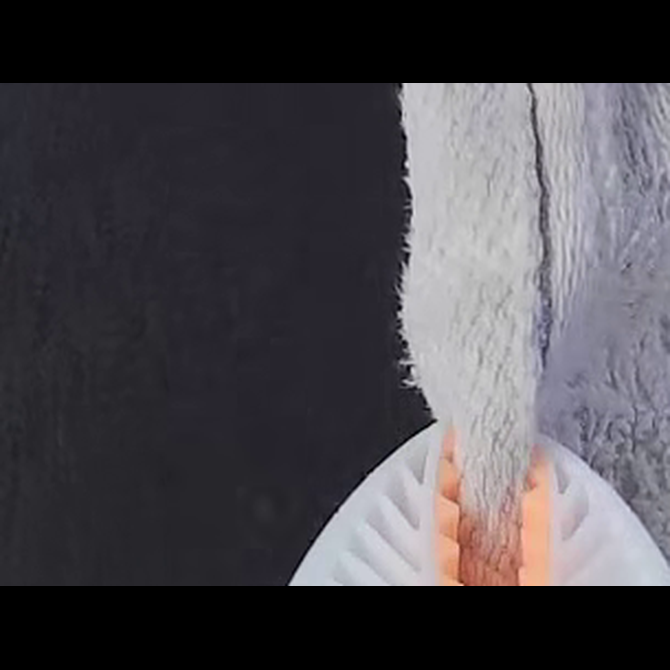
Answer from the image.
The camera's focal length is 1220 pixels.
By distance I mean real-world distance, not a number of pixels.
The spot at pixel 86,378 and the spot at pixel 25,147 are 5 cm apart.
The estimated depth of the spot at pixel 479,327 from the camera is 12 cm.
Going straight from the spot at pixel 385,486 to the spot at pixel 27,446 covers 11 cm.
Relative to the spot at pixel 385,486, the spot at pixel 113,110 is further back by 11 cm.
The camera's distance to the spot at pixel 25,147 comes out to 22 cm.
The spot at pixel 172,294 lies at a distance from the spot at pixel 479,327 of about 9 cm.
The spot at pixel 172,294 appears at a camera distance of 21 cm.
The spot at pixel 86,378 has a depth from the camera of 20 cm.
